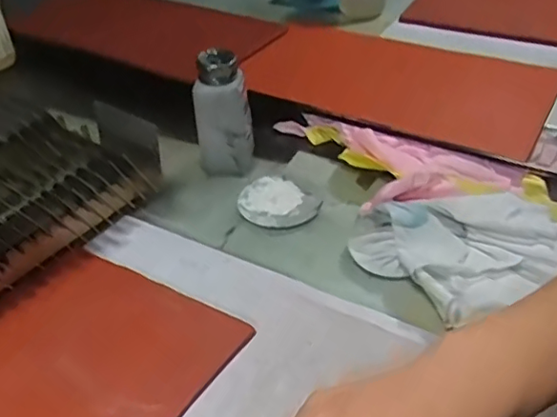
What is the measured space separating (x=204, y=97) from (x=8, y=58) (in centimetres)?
47.2

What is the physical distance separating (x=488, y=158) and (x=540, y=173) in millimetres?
53

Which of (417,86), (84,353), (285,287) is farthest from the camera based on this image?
(417,86)

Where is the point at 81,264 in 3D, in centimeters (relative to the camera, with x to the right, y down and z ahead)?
(-17.8, 5.1, 54.5)

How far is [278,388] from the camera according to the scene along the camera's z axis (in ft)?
1.418

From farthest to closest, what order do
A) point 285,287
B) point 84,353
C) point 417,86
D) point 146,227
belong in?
point 417,86 → point 146,227 → point 285,287 → point 84,353

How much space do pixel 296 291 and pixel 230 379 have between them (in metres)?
0.099

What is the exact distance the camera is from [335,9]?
0.942 metres

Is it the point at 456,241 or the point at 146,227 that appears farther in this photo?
the point at 146,227

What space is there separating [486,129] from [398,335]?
1.862ft

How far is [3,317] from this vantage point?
0.497m

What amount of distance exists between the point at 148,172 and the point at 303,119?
225 millimetres

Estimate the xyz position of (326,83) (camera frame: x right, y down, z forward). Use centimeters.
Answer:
(8.0, -20.8, 97.9)

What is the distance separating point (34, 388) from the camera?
43.7cm

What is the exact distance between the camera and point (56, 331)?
1.570ft

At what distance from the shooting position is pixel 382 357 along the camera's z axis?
447 millimetres

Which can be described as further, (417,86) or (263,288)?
(417,86)

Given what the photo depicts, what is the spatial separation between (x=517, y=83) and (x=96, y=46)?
755 mm

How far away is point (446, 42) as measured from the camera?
82.1 cm

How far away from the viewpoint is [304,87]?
1002 millimetres

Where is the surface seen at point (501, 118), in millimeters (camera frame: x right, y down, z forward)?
(342, -139, 893)

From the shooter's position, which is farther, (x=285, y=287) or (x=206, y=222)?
(x=206, y=222)

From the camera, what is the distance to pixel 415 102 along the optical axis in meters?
0.943
